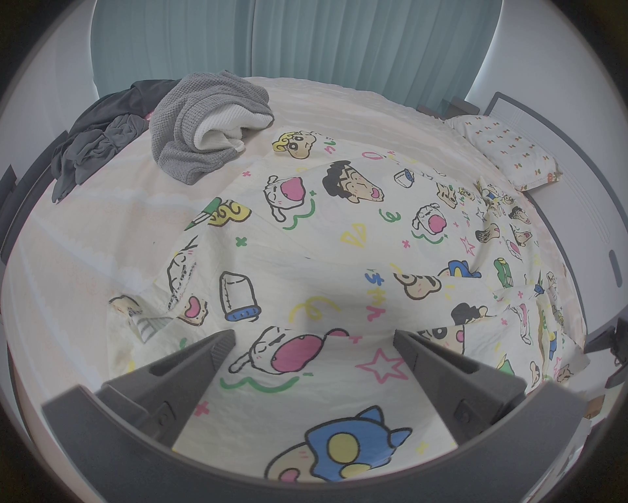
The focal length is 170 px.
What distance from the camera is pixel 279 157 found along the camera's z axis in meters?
0.166

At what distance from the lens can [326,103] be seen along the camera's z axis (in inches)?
13.88

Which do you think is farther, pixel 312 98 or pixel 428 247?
pixel 312 98

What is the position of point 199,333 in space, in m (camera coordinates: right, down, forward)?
(-0.056, 0.041, 0.070)

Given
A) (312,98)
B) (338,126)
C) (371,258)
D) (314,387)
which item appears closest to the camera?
(314,387)

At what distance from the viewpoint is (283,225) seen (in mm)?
117

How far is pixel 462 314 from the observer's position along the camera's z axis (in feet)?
0.286

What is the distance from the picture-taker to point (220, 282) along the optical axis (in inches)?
3.30

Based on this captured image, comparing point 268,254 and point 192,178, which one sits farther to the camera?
point 192,178

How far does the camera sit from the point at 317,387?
61mm

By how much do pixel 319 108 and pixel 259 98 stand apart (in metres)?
0.189

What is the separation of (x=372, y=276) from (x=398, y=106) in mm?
1009

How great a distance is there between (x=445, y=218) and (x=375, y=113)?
363 millimetres

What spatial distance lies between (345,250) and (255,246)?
0.194 feet

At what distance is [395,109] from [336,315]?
34.83 inches

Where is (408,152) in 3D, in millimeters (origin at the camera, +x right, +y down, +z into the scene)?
(167, -171, 245)

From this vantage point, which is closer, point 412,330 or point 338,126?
point 412,330

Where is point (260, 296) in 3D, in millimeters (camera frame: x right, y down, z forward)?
(-27, 24, 85)

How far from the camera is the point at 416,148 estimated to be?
0.270 meters

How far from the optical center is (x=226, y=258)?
9.0 centimetres

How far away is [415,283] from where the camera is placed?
0.099 meters

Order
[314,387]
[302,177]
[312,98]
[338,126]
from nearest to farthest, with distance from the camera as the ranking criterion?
[314,387] < [302,177] < [338,126] < [312,98]

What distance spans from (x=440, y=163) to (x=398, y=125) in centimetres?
15.4
